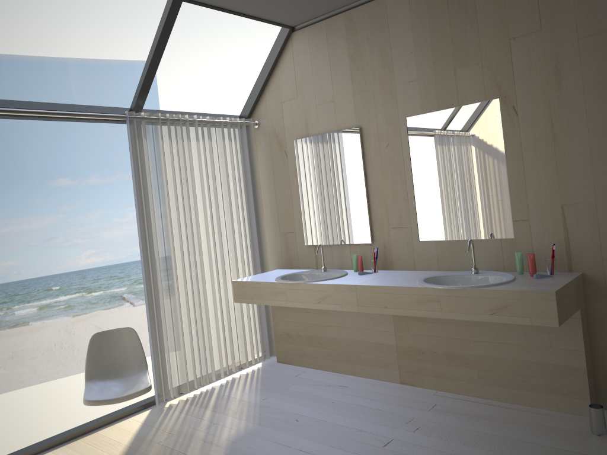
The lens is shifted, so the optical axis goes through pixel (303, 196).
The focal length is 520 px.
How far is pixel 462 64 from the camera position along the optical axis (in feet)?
11.0

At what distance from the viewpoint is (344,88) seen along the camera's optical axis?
3976 millimetres

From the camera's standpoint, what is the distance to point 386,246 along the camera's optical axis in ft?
12.5

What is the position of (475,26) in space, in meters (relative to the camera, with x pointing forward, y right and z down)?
(3.29, 1.08, -1.06)

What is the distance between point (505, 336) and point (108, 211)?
12072 mm

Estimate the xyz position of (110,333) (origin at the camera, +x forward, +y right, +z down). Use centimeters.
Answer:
(328, -121, 86)

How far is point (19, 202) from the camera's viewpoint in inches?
488

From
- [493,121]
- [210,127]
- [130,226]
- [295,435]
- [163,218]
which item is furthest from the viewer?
[130,226]

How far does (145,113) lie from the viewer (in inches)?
150

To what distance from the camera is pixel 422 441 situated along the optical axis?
9.22ft

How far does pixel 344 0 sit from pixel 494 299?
2324mm

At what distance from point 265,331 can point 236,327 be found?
34 cm

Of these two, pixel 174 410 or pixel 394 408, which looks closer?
pixel 394 408

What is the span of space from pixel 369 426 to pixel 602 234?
5.60 ft

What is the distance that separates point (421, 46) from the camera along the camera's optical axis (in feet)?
11.6

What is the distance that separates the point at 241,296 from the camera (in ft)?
13.5

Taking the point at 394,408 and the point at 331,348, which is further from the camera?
the point at 331,348

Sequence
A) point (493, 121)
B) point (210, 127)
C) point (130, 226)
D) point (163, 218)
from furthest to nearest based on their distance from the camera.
point (130, 226) → point (210, 127) → point (163, 218) → point (493, 121)

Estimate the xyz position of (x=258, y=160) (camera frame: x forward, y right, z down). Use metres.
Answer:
(4.64, -0.40, -0.32)

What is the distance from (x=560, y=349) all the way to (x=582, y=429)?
42 cm

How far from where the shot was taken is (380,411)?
3.25m

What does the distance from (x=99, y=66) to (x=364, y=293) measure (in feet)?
40.6

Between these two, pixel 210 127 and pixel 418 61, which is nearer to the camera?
pixel 418 61
